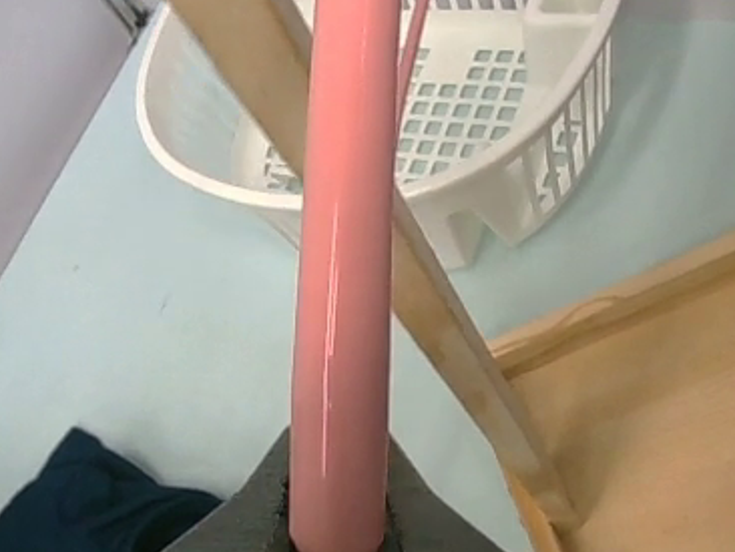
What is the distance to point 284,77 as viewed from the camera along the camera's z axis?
0.668ft

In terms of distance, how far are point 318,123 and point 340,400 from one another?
32 millimetres

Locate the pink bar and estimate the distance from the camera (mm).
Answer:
(346, 219), 90 mm

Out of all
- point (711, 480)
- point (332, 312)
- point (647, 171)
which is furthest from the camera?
point (647, 171)

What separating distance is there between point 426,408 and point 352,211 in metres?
0.557

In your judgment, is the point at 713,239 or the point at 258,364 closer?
the point at 713,239

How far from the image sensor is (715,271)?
573 mm

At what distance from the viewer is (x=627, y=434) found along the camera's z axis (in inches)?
22.19

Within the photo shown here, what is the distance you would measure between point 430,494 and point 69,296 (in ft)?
2.671

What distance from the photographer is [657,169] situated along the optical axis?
66.5cm

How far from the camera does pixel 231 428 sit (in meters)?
0.689

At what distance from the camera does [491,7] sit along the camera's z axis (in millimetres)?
774

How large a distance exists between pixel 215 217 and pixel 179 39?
177 millimetres

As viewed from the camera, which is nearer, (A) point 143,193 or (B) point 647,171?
(B) point 647,171

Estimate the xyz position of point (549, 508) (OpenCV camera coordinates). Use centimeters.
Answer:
(11.5, 14.8, 49.1)

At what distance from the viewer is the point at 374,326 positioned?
89 mm

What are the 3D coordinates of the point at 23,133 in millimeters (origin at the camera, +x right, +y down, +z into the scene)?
(-420, -173, 959)

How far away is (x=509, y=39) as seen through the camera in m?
0.779
